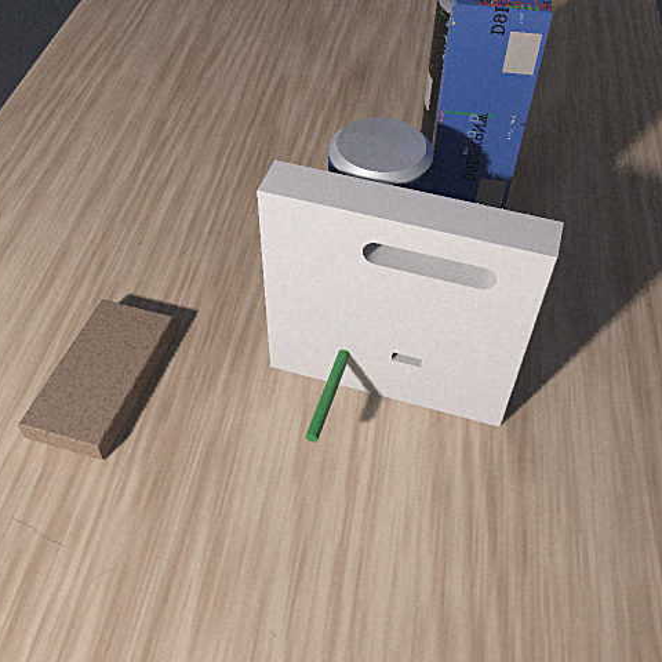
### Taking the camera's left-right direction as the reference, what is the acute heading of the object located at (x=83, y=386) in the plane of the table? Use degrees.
73

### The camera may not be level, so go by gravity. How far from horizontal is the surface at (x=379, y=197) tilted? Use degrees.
0

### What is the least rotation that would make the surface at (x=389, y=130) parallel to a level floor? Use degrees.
0

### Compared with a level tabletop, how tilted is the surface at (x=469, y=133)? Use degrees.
90

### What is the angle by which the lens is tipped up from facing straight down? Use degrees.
40

